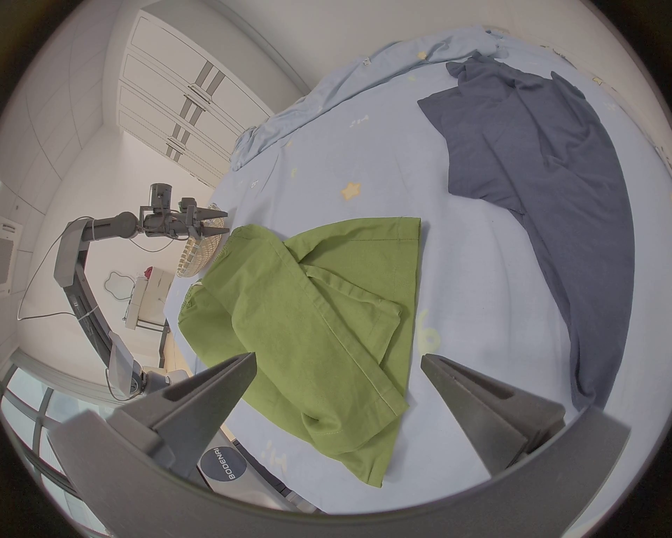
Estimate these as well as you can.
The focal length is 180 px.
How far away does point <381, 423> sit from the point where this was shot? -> Its depth is about 11.3 centimeters.
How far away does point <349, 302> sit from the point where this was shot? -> Its depth is about 18.4 centimeters.
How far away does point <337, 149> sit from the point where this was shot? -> Its depth is about 34.4 centimeters.
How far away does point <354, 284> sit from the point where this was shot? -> Its depth is about 19.1 centimeters.
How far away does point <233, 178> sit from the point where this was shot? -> Its depth is about 85.8 centimeters.
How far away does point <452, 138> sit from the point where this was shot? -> Its depth is about 19.3 centimeters.
